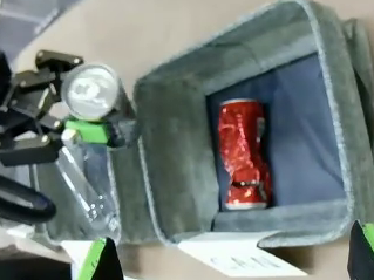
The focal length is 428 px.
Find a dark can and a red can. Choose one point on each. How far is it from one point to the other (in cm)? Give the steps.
Dark can: at (93, 91), depth ≈ 36.5 cm
Red can: at (243, 152), depth ≈ 48.9 cm
Offset across the image ≈ 15.0 cm
Depth offset = 48.9 - 36.5 = 12.4 cm
Total distance = √(offset across the image² + depth offset²) = √(15.0² + 12.4²) = 19.5 cm
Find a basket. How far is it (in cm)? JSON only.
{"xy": [185, 158], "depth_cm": 58.3}
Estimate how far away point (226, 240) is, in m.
0.437
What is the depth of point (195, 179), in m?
0.583
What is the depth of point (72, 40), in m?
0.950
